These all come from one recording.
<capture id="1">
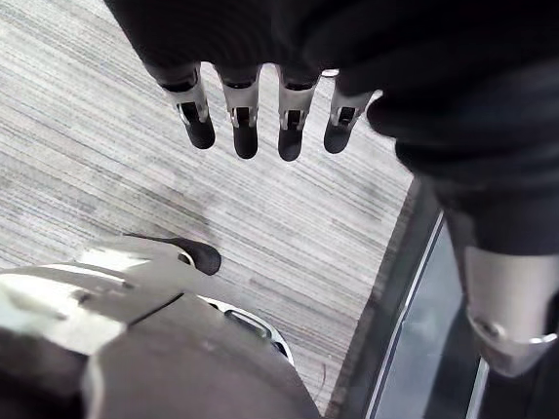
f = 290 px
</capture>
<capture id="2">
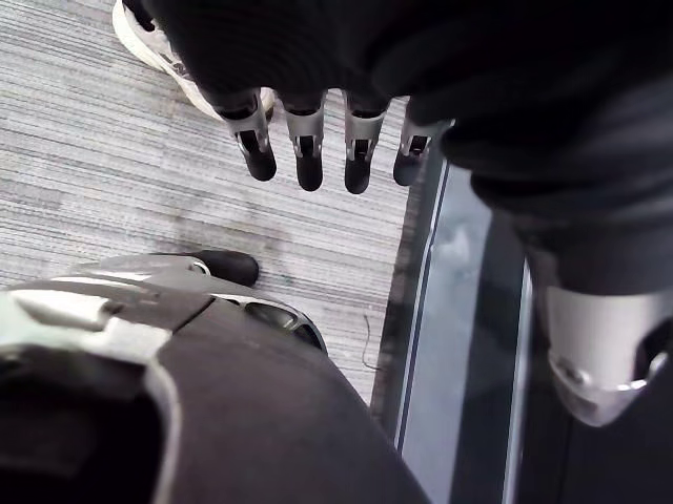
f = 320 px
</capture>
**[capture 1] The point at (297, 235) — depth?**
614 millimeters.

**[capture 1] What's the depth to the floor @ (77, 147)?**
539 millimeters.

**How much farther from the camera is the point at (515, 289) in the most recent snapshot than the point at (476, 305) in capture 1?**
464 millimeters.

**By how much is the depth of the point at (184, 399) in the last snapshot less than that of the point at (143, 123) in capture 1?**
490 millimeters.

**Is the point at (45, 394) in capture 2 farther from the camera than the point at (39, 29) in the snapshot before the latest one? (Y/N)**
N.

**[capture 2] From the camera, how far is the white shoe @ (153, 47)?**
497 millimeters.

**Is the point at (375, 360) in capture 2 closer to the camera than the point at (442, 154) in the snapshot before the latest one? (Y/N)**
N.

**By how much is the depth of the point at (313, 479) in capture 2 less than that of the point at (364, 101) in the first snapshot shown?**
52 millimeters.

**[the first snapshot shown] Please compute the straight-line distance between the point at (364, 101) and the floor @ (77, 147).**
573 millimeters.

